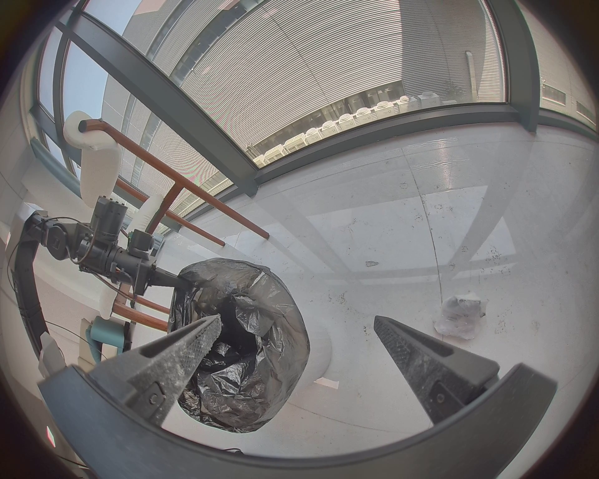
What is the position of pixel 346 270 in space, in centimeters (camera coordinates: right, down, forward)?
(12.9, 8.3, 42.3)

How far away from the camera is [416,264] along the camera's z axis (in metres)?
0.329

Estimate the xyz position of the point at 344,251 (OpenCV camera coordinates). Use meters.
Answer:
(0.131, 0.032, 0.454)

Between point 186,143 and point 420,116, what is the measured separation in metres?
1.214

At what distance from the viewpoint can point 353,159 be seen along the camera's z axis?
610mm

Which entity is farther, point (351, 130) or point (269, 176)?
point (269, 176)

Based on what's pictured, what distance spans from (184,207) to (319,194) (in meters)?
1.478

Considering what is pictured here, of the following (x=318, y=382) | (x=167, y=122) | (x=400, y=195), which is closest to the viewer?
(x=318, y=382)

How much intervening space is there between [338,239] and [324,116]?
1.845 feet

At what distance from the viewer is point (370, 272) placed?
1.265ft

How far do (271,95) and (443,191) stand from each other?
0.756 metres

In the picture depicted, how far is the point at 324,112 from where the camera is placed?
1.951ft

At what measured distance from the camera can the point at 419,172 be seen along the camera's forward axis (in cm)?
42.2

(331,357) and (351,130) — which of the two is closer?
(331,357)

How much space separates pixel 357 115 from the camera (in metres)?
0.574

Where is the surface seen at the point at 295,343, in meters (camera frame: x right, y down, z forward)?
(-0.004, 0.120, 0.170)

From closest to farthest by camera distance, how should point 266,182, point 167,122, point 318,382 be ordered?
point 318,382, point 167,122, point 266,182

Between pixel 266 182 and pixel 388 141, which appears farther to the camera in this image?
pixel 266 182

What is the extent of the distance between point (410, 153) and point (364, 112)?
27.5cm

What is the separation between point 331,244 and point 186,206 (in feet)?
5.096

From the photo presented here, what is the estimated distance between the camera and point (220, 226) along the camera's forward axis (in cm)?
98.9

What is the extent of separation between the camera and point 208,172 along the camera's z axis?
0.982 metres

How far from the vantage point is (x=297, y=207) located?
655 millimetres
